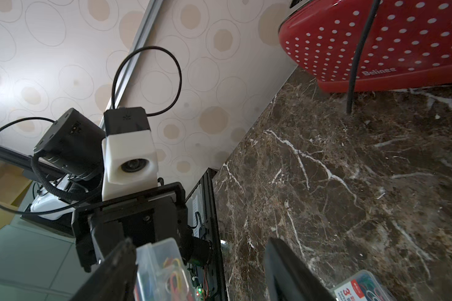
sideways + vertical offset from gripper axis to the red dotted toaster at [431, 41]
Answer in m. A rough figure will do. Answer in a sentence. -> Move the gripper 0.26 meters right and 0.07 meters up.
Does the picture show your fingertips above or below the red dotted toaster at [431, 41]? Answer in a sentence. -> The fingertips appear below the red dotted toaster at [431, 41] in the picture.
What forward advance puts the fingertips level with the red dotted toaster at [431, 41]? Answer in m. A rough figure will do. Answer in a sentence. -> It's 0.19 meters.
